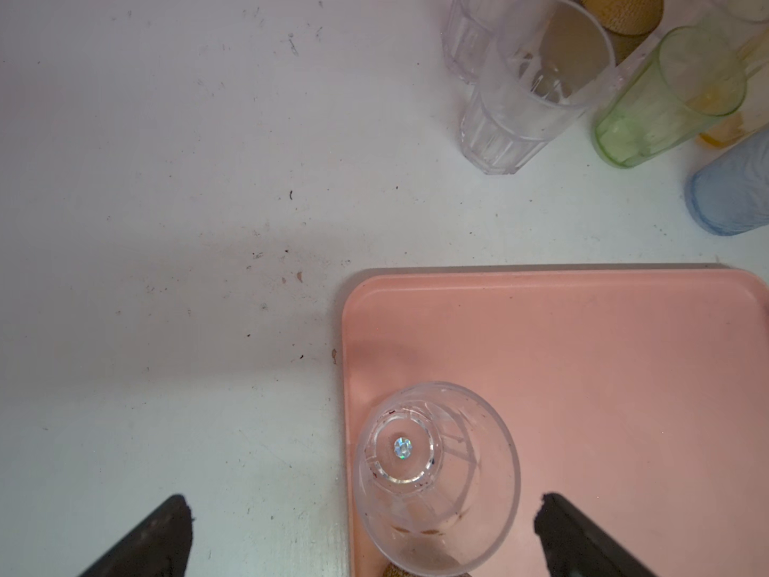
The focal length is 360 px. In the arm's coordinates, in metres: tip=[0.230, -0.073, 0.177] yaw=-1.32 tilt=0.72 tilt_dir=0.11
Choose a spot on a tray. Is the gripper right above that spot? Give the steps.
Tray: at (633, 371)
Going straight down, the gripper lands at: (331, 451)
Error right in the image ≈ 0.245 m
Error up in the image ≈ 0.054 m
Image right, in the arm's axes = (cos(yaw), sin(yaw)) = (cos(-1.32), sin(-1.32)) = (0.248, -0.969)
Image up, in the arm's axes = (-sin(yaw), cos(yaw)) = (0.969, 0.248)
Move = error right × image right + error up × image up = 0.245 × (0.248, -0.969) + 0.054 × (0.969, 0.248) = (0.113, -0.224) m
New position = tip + move = (0.230, -0.073) + (0.113, -0.224) = (0.343, -0.297) m
Length of the move = √(0.113² + (-0.224)²) = 0.251 m
Lined up (within 0.02 m)? 0.251 ≥ 0.02, so no
